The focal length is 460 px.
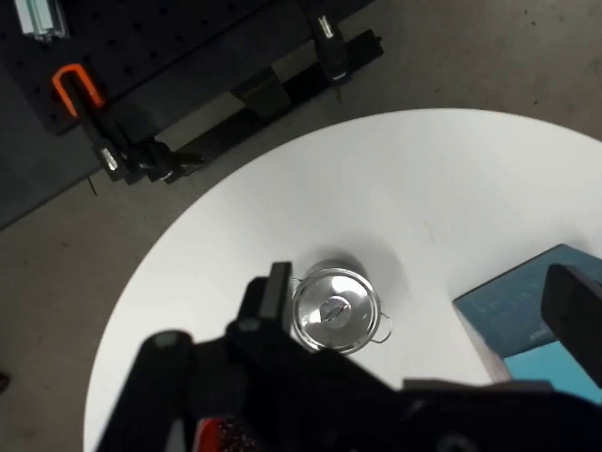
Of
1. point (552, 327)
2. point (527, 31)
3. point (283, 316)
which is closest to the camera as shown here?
point (283, 316)

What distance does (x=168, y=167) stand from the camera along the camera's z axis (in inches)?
18.24

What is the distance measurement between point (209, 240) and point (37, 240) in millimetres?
1060

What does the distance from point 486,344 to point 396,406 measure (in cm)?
37.6

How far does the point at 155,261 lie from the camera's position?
1.907 feet

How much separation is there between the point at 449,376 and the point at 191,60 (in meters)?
0.469

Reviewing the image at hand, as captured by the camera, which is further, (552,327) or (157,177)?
(157,177)

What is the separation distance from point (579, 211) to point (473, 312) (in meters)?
0.190

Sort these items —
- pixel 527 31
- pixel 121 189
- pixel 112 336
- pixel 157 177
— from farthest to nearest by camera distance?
pixel 121 189 → pixel 527 31 → pixel 112 336 → pixel 157 177

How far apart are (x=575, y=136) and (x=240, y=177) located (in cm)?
40.1

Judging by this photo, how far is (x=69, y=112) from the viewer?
412mm

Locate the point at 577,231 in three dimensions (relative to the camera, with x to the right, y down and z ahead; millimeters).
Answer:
(334, 7, 536)

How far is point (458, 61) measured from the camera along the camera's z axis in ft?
3.933

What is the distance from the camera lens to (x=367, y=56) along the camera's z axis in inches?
44.97

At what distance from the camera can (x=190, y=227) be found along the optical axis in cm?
57.3

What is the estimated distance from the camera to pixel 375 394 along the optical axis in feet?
0.280

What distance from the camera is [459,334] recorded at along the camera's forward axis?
0.566 metres

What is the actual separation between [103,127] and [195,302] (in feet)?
0.849

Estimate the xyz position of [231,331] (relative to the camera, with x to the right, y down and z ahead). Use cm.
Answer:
(-1.7, 2.6, 11.5)

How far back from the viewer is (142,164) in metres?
0.424

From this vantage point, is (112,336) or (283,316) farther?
(112,336)

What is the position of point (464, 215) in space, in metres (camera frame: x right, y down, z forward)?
(0.198, -0.013, 0.547)

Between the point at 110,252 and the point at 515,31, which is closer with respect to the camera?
the point at 515,31
